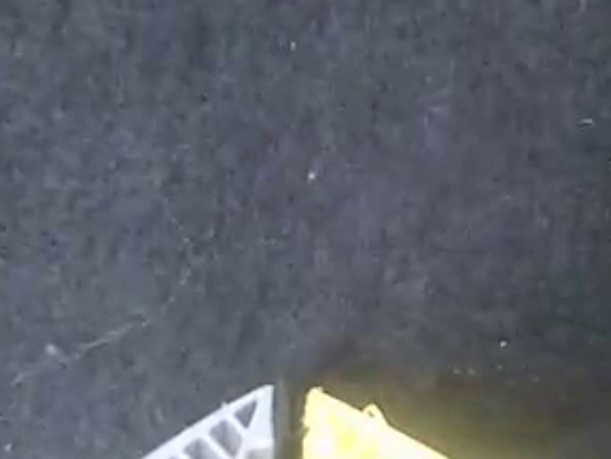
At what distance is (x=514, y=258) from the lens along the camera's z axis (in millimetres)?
132

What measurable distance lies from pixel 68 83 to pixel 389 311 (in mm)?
55

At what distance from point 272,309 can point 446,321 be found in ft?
0.080

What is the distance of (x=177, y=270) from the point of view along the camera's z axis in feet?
0.448

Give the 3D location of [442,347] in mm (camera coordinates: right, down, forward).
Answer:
(19, 16, 132)

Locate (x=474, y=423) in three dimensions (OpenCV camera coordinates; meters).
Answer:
(0.023, 0.027, 0.131)

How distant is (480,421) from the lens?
13.1cm

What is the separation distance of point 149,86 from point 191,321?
0.034 metres

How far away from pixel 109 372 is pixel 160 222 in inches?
0.86

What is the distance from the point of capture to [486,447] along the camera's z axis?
0.131 m

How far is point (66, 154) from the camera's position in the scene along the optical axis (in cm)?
13.9

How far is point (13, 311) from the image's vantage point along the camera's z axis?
0.452 ft

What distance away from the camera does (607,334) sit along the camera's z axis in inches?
5.13

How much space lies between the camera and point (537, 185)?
0.435 ft

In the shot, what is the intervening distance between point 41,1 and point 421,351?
0.074 meters

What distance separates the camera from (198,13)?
0.147 metres

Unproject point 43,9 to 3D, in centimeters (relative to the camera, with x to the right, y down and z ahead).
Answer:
(-3.7, -3.1, 14.3)

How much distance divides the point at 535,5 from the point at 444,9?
0.014m
